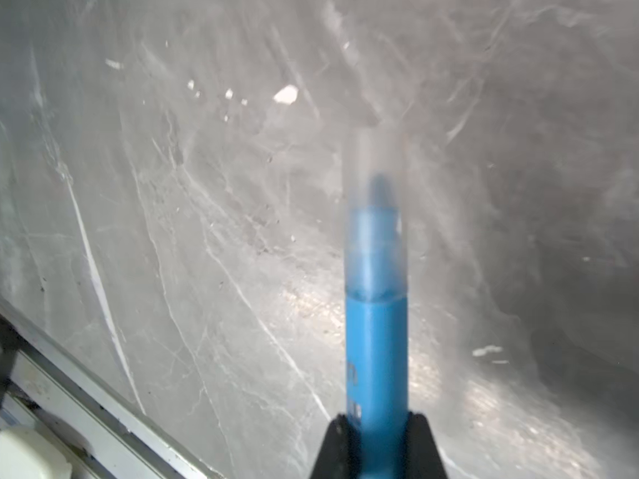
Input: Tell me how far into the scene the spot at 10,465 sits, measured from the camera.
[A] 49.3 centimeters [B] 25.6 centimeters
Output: B
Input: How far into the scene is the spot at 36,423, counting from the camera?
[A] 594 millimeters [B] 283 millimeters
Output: B
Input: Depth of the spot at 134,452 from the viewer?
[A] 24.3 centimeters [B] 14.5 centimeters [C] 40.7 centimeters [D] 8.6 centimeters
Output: A
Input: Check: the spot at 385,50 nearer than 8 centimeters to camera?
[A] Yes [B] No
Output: B
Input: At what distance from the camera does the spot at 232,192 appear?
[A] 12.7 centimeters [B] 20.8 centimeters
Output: B
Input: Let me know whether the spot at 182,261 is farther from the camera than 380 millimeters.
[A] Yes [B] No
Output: B
